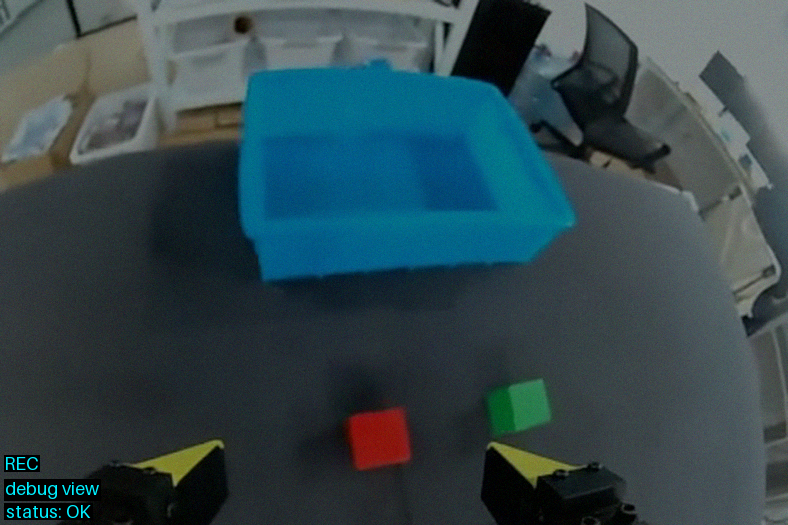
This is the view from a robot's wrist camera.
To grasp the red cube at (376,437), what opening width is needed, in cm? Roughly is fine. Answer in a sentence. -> The real-world width of the red cube at (376,437) is close to 3 cm.
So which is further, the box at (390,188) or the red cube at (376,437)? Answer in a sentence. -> Looking at the box at (390,188) and the red cube at (376,437), the one further back is the box.
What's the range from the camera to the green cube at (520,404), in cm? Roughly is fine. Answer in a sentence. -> The estimated depth of the green cube at (520,404) from the camera is 21 cm.
